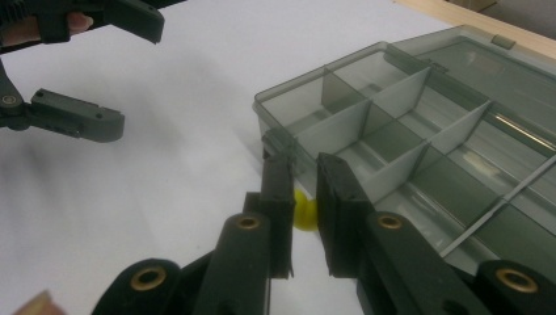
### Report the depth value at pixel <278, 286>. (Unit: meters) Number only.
0.162

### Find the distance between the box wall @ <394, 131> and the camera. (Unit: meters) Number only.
0.187

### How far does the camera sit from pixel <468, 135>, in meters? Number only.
0.209

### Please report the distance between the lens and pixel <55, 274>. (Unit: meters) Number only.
0.172

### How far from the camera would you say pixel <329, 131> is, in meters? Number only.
0.194

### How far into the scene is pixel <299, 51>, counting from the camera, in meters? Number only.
0.313

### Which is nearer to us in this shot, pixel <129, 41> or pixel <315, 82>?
pixel <315, 82>

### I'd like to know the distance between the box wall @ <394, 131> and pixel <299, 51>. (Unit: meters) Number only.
0.168

